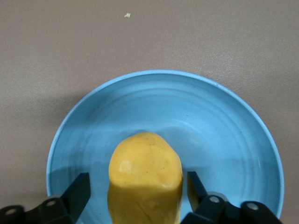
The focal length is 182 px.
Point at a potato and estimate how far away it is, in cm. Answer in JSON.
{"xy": [145, 179], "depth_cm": 12.2}
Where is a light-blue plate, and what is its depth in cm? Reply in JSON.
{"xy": [219, 125], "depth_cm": 15.5}
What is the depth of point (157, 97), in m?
0.157
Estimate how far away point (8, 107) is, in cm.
18.0
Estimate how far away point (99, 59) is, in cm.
16.6
